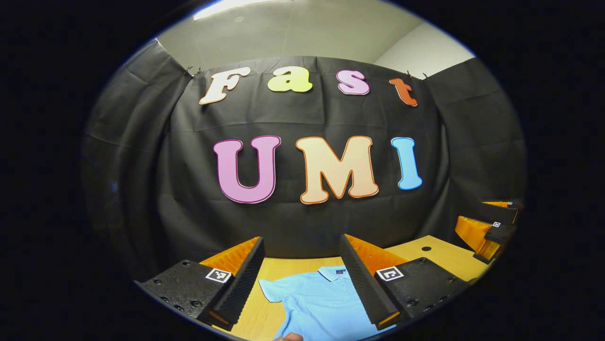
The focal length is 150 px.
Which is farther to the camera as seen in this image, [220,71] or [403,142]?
[220,71]

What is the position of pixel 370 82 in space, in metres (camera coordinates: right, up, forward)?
(0.413, 0.621, 0.687)

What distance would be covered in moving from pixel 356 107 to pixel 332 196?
0.500 meters

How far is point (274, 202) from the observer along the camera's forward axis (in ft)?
1.891

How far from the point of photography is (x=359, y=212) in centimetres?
57.5

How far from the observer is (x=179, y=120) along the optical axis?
24.94 inches

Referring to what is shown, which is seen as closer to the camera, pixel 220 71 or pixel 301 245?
pixel 301 245

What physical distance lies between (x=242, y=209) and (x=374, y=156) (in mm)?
616

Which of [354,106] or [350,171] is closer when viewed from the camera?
[350,171]

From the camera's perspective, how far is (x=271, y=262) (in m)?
0.552

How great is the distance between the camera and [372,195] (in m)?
0.578

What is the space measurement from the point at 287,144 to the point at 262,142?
10.2cm

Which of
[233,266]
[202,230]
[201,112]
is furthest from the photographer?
[201,112]

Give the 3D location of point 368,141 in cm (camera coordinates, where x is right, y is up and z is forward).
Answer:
(29.6, 16.0, 61.3)

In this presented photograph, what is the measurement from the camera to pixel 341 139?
2.031ft

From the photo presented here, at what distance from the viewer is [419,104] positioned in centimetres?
63.8

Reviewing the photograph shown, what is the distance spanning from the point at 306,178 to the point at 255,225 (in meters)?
0.308

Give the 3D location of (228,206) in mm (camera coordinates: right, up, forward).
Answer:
(-317, -160, 577)

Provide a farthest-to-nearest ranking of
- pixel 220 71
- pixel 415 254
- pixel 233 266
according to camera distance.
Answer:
1. pixel 220 71
2. pixel 415 254
3. pixel 233 266

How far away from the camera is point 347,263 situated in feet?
0.361

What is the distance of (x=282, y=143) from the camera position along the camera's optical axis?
2.007 feet

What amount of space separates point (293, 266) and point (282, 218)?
0.250 metres

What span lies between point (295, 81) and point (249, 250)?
0.882 metres
